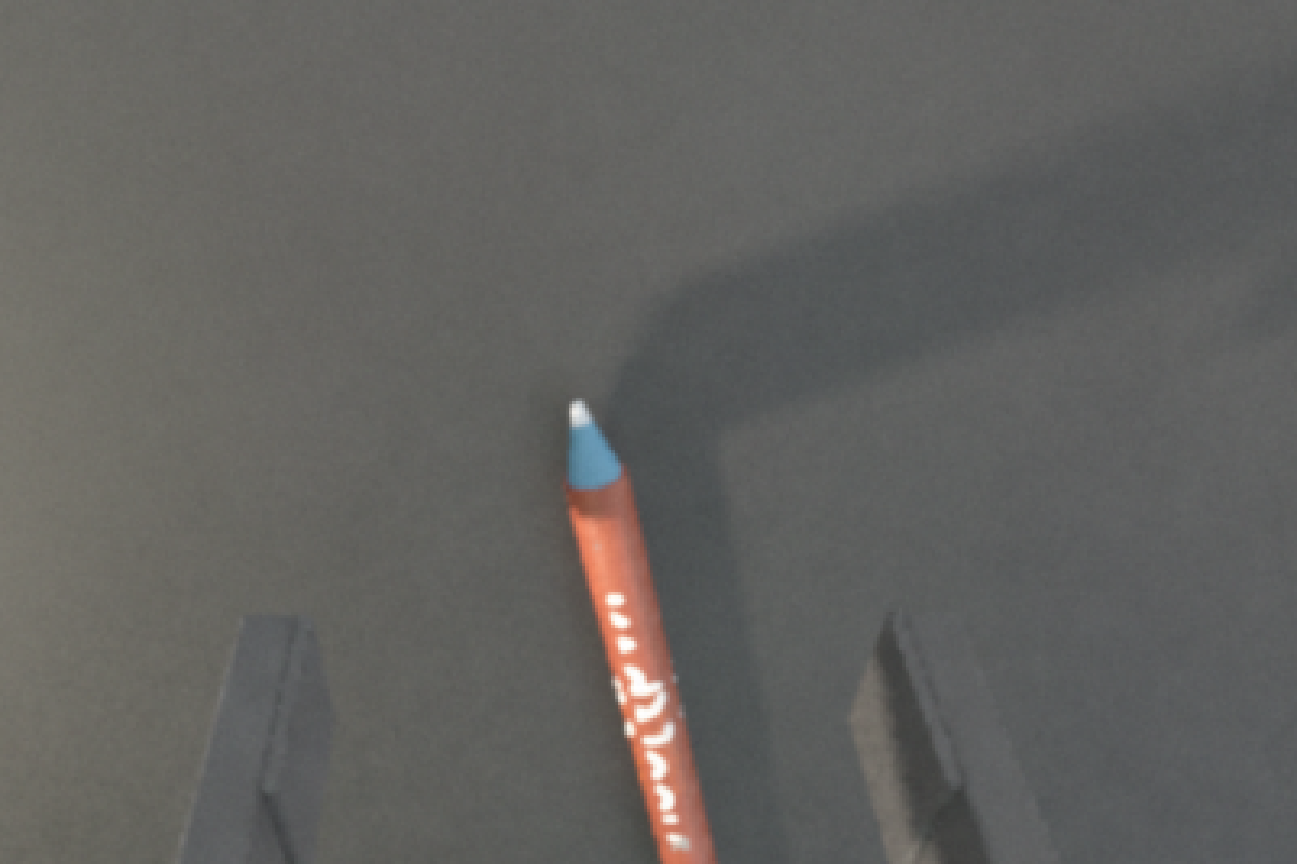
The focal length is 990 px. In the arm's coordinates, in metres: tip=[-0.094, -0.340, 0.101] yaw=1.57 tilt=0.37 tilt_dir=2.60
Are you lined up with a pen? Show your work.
Pen: at (642, 674)
Where the gripper would land: (535, 529)
Error right in the picture ≈ 0.017 m
Error up in the picture ≈ -0.025 m
Picture right, in the arm's axes = (cos(yaw), sin(yaw)) = (cos(1.57), sin(1.57)) = (0.001, 1.000)
Picture up, in the arm's axes = (-sin(yaw), cos(yaw)) = (-1.000, 0.001)
Move = error right · picture right + error up · picture up = 0.017 · (0.001, 1.000) + (-0.025) · (-1.000, 0.001) = (0.025, 0.017) m
New position = tip + move = (-0.094, -0.340) + (0.025, 0.017) = (-0.069, -0.323) m
Distance to move = √(0.025² + 0.017²) = 0.030 m
Lined up (within 0.02 m)? 0.030 ≥ 0.02, so no
